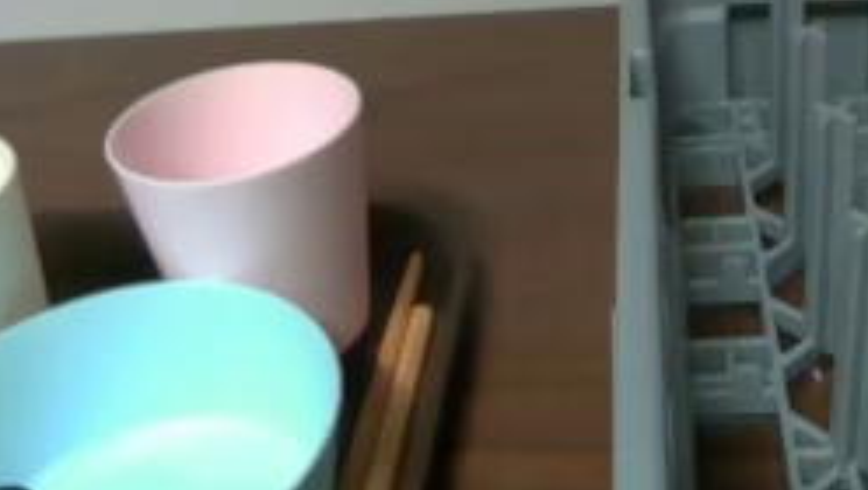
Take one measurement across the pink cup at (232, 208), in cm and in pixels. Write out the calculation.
Physical size: about 6.6 cm
Opposite edges: (133, 212), (364, 203)
Size in pixels = sqrt((364 - 133)^2 + (212 - 203)^2) = 231 px
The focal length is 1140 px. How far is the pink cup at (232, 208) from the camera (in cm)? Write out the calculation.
Distance from the camera = focal length * physical size / size in pixels = 1140 * 6.6 / 231 = 32.6 cm
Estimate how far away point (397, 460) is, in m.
0.321
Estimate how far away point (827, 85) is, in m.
0.470
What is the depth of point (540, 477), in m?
0.326
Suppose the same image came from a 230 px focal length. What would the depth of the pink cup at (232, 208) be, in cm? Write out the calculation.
Distance from the camera = focal length * physical size / size in pixels = 230 * 6.6 / 231 = 6.6 cm
